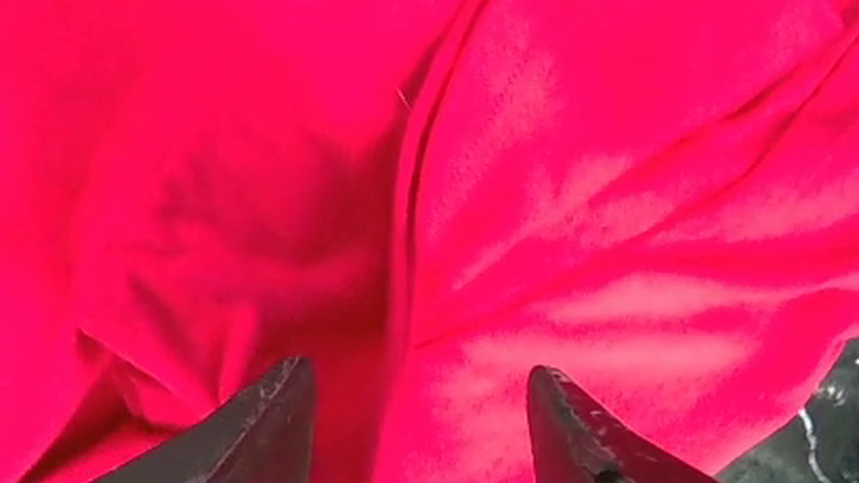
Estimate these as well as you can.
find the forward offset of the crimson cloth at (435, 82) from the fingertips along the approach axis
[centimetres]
5.5 cm or so.

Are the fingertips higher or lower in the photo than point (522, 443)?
In the photo, the fingertips appear higher than point (522, 443).

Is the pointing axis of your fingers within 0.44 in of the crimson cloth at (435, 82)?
no

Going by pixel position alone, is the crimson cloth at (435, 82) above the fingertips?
Yes.

